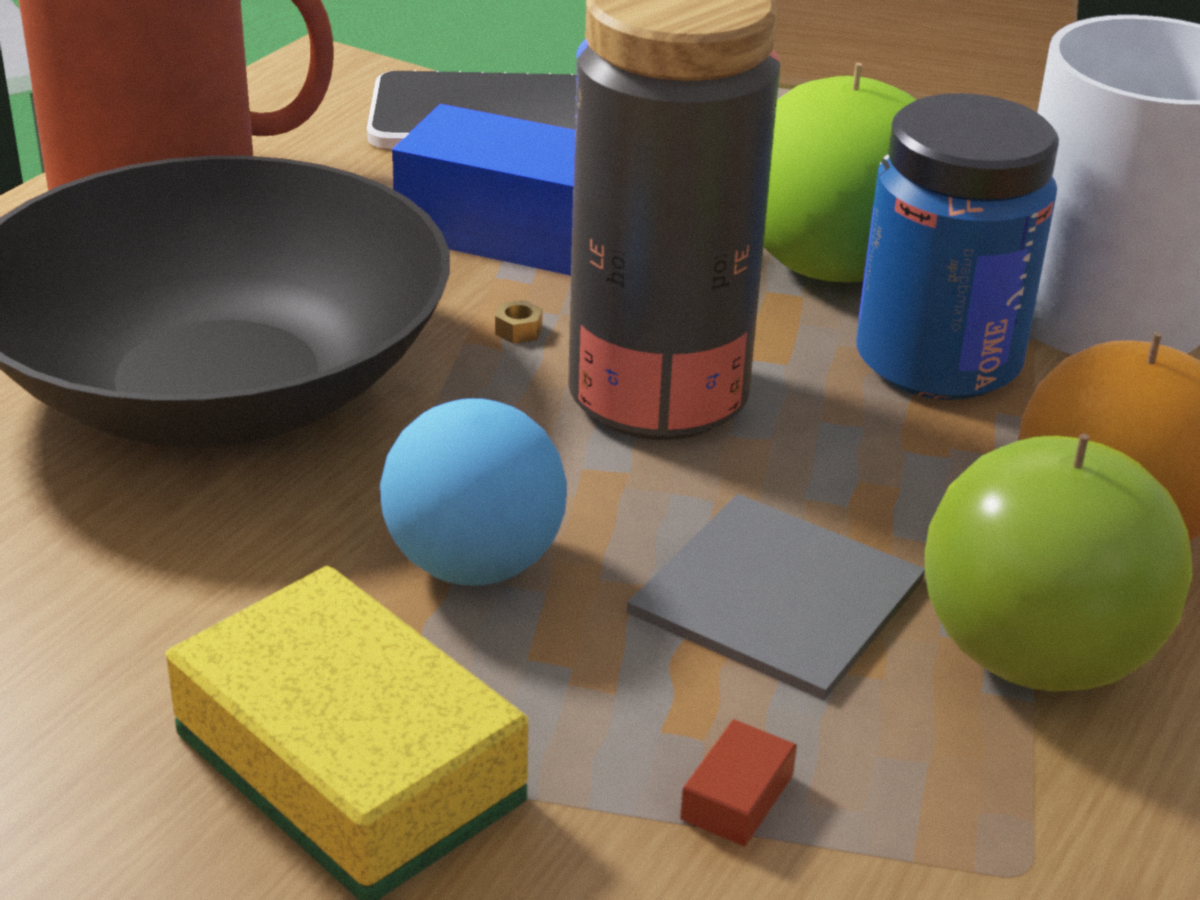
In this picture, how far from the camera is the spot at (236, 177) in mm? Format: JSON
=> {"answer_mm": 705}
In this picture, how far from the camera is the spot at (316, 723) in mm? Format: JSON
=> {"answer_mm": 480}
In this picture, how far from the camera is the spot at (1190, 417) in mm? Format: JSON
=> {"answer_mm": 561}
